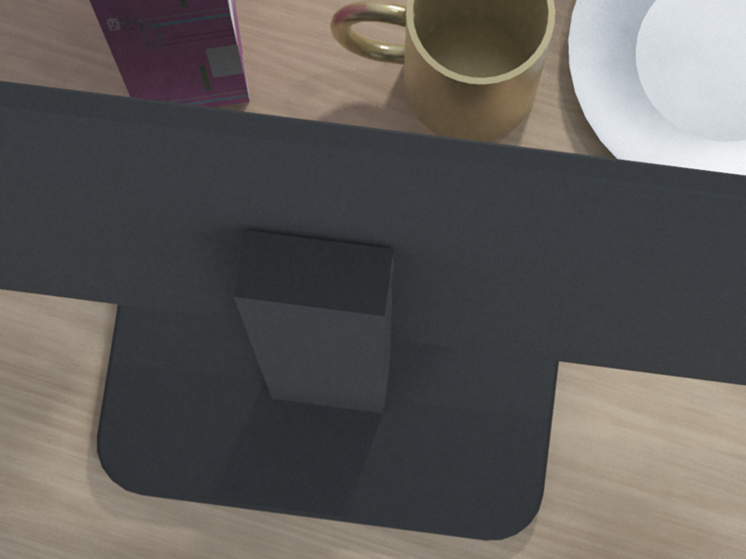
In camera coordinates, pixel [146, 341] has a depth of 1015 mm.
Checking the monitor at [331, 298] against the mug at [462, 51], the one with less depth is the monitor.
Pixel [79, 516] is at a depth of 1008 mm.
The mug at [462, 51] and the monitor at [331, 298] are 335 mm apart.
